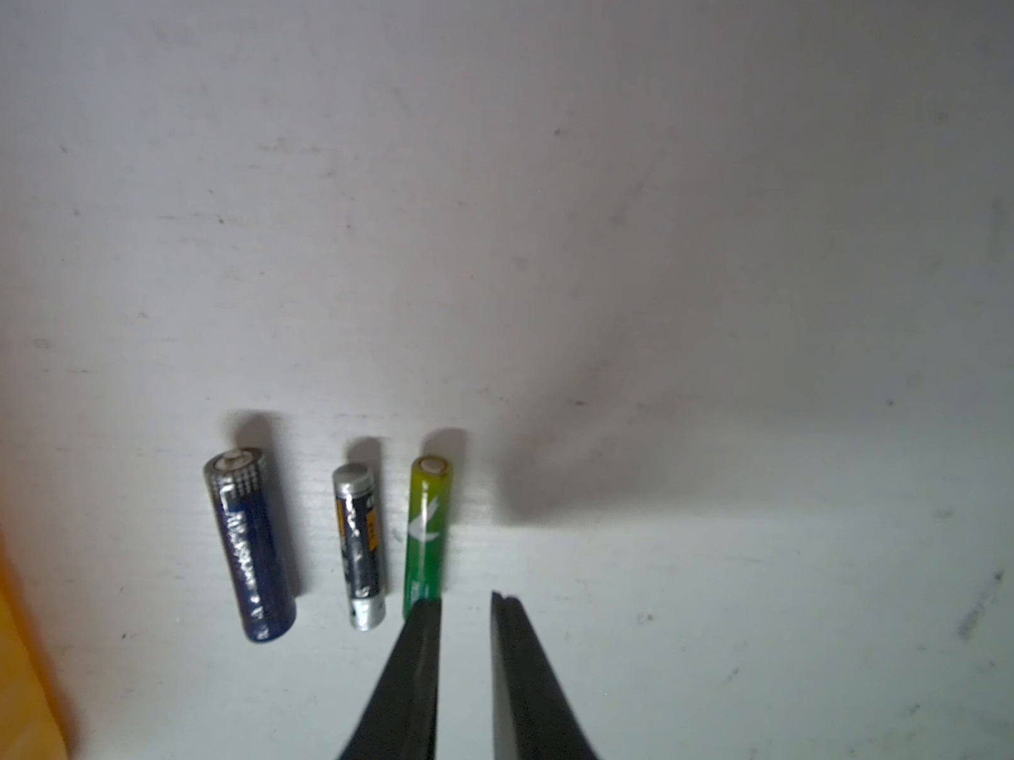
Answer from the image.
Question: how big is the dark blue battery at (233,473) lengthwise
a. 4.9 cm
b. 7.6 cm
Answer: a

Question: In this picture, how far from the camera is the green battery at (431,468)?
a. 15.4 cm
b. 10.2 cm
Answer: b

